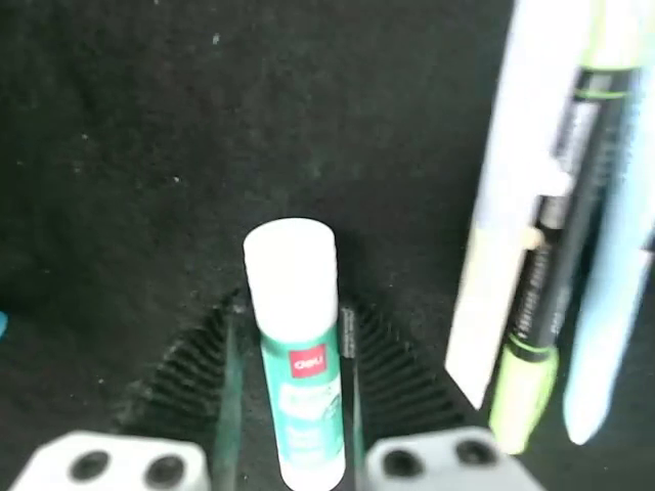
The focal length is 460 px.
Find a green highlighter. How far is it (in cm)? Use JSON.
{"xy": [528, 362], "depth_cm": 12.5}
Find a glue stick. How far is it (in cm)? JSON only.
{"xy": [290, 251], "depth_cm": 10.6}
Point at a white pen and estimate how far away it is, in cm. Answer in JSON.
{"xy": [549, 31], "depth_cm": 8.9}
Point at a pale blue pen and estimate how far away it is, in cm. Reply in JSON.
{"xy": [624, 251], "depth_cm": 10.9}
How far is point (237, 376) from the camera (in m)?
0.10
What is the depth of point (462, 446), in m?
0.08
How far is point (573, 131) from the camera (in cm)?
9.7
